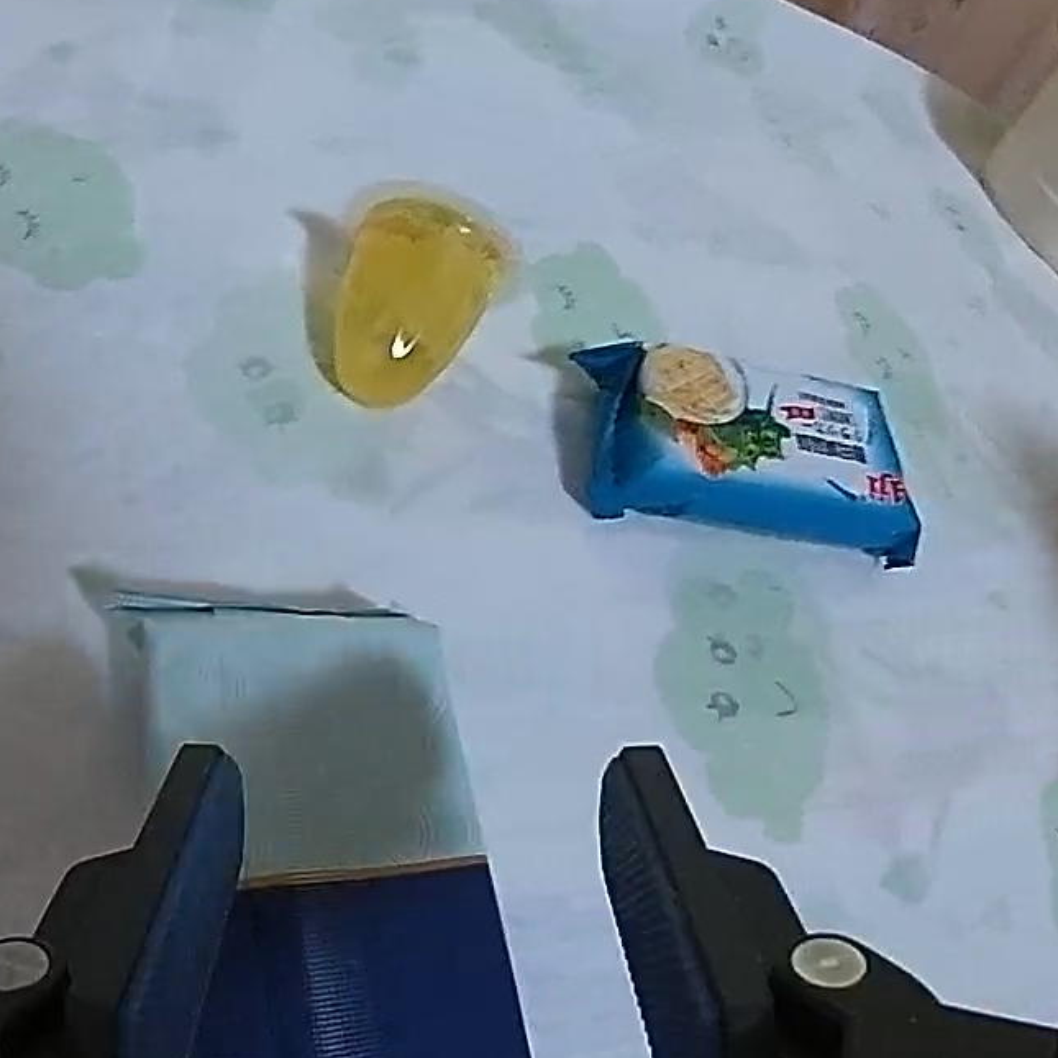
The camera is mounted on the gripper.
deeper of the blue snack packet at (x=738, y=448) and the long pack at (x=335, y=955)	blue snack packet
the yellow jelly cup at (x=405, y=310) width estimate (inches)	1.3
the yellow jelly cup at (x=405, y=310) long side (inches)	2.0
depth reading for the yellow jelly cup at (x=405, y=310) (inches)	8.7
